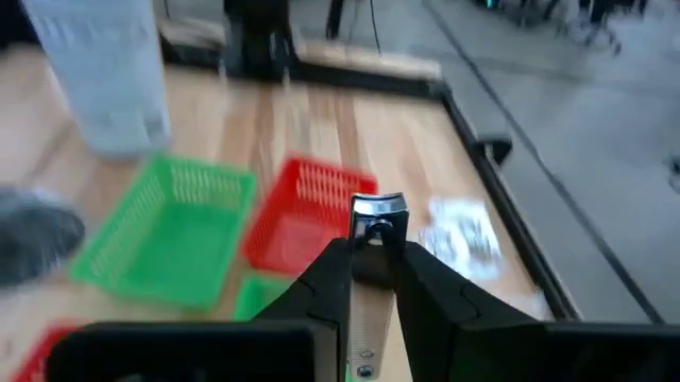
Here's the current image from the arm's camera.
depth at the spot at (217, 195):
39.2 centimeters
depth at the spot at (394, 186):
49.7 centimeters
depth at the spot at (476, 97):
275.2 centimeters
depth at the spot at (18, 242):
31.5 centimeters
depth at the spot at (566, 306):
39.3 centimeters
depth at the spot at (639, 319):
157.7 centimeters
